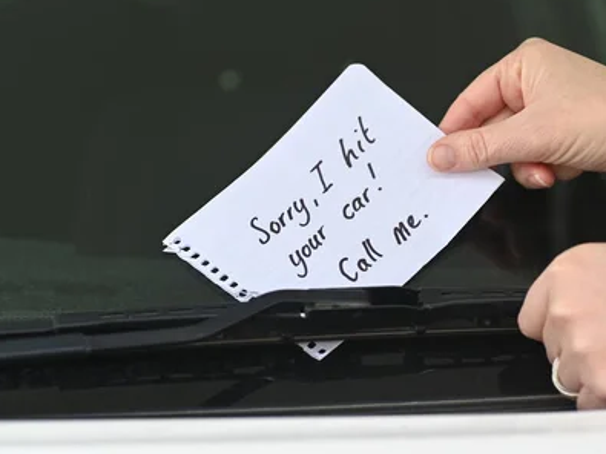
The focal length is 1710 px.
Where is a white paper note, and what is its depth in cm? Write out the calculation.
Location: (333, 200)
Opposite edges: (186, 261), (493, 172)
Apparent size = sqrt((493 - 186)**2 + (261 - 172)**2) = 320 px
Real size ~ 15.8 cm
Distance = focal length * real size / apparent size = 1710 * 15.8 / 320 = 84.4 cm
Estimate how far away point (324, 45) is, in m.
0.924
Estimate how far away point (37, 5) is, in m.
0.932
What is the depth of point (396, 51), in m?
0.927
